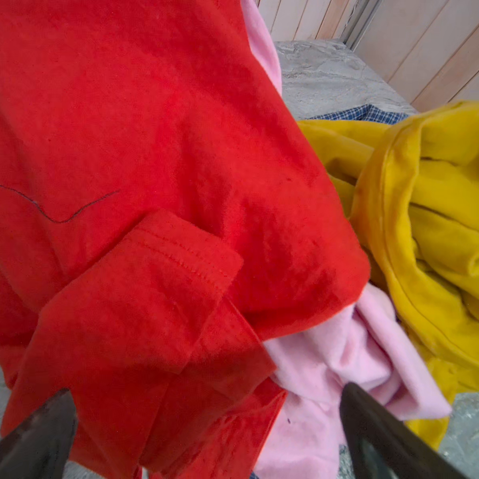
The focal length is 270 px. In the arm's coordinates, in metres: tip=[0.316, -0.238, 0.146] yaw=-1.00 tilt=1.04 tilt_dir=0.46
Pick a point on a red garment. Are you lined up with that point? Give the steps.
Red garment: pixel (114, 107)
Spot straight below the gripper: (192, 406)
Gap right in the image: about -0.050 m
Gap up in the image: about 0.121 m
Image right, in the arm's axes = (cos(yaw), sin(yaw)) = (cos(-1.00), sin(-1.00)) = (0.540, -0.841)
Image up, in the arm's axes = (-sin(yaw), cos(yaw)) = (0.841, 0.540)
Move = gap right * image right + gap up * image up = -0.050 * (0.540, -0.841) + 0.121 * (0.841, 0.540) = (0.075, 0.107) m
Target = tip + move = (0.316, -0.238) + (0.075, 0.107) = (0.391, -0.131) m
Length of the move = sqrt(0.075^2 + 0.107^2) = 0.131 m
Lined up (within 0.02 m)? 0.131 >= 0.02, so no
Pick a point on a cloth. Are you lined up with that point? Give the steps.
Cloth: pixel (460, 195)
Spot straight below the gripper: (192, 406)
Gap right in the image: about 0.143 m
Gap up in the image: about 0.095 m
Image right, in the arm's axes = (cos(yaw), sin(yaw)) = (cos(-1.00), sin(-1.00)) = (0.540, -0.841)
Image up, in the arm's axes = (-sin(yaw), cos(yaw)) = (0.841, 0.540)
Move = gap right * image right + gap up * image up = 0.143 * (0.540, -0.841) + 0.095 * (0.841, 0.540) = (0.157, -0.069) m
Target = tip + move = (0.316, -0.238) + (0.157, -0.069) = (0.473, -0.307) m
Length of the move = sqrt(0.157^2 + (-0.069)^2) = 0.171 m
Lined up (within 0.02 m)? 0.171 >= 0.02, so no
